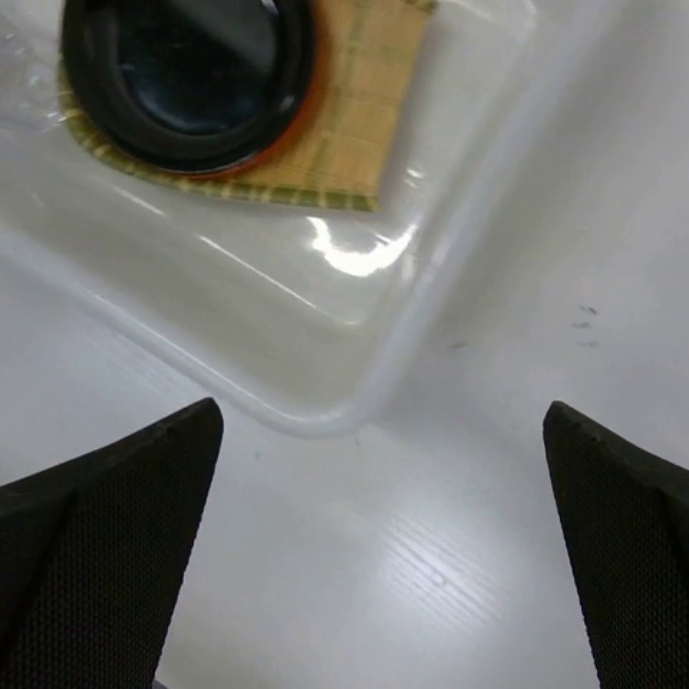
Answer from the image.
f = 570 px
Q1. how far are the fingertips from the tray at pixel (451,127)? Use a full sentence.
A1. From the end effector fingertips to the tray at pixel (451,127) it is 0.259 metres.

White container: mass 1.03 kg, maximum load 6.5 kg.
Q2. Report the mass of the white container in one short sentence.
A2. The white container has a mass of 1.03 kg.

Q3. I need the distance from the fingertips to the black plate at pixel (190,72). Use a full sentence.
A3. The Euclidean distance from the gripper fingertips to the black plate at pixel (190,72) is 0.277 metres.

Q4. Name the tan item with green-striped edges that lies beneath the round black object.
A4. a woven bamboo mat

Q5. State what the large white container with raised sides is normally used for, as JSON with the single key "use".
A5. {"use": "holding and carrying items"}

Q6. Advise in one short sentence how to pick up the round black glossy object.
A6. Grip it gently by its rim and keep it level in case there is something inside.

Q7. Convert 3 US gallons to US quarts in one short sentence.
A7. 3 US gallons equals 12 US quarts.

